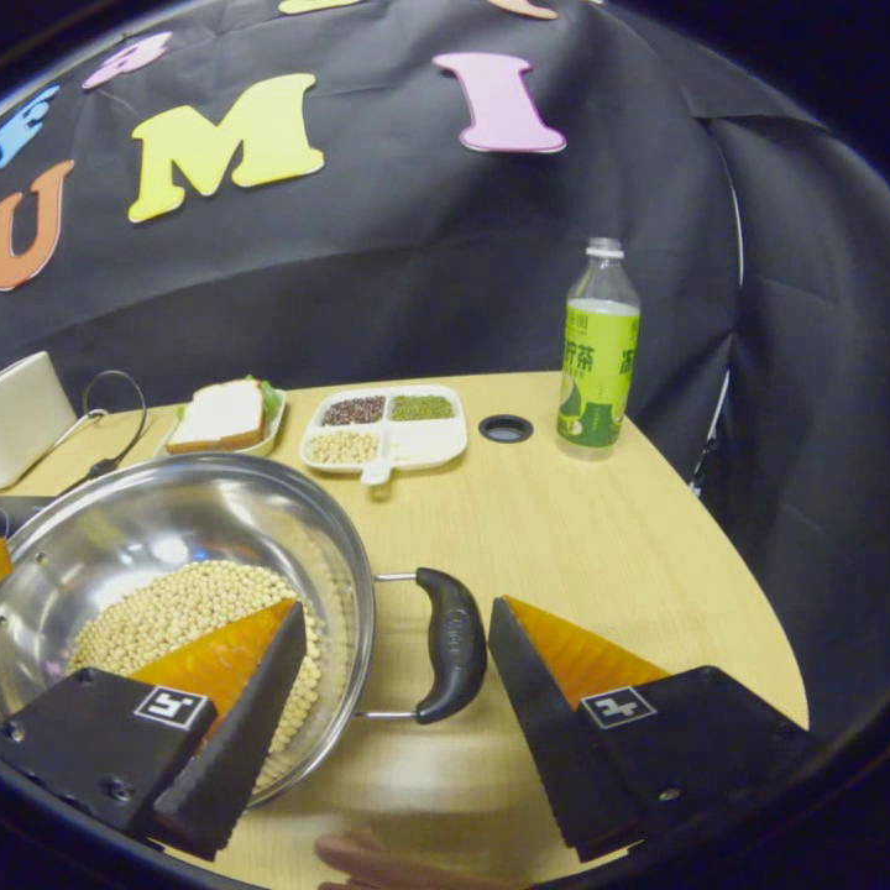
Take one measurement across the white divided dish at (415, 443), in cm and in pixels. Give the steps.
Real span ≈ 16.4 cm
Edge pixels: (301, 441), (466, 429)
Span in the image = sqrt((466 - 301)^2 + (441 - 429)^2) = 165 px
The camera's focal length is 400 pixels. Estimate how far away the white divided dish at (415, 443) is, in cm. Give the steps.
Distance from the camera = focal length * real span / span in the image = 400 * 16.4 / 165 = 39.8 cm
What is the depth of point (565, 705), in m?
0.07
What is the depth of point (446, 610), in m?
0.14
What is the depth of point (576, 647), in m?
0.10
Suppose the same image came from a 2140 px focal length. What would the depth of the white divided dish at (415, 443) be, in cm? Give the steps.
Distance from the camera = focal length * real span / span in the image = 2140 * 16.4 / 165 = 212.7 cm
